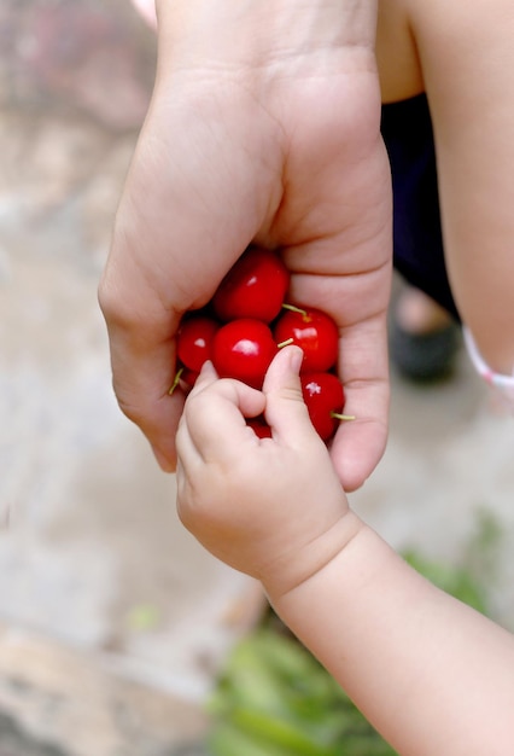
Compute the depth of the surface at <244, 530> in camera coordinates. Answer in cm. 31.8 cm.
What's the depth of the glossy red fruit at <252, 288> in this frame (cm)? 34.0 cm.
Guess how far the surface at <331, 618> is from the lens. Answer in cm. 32.0 cm.
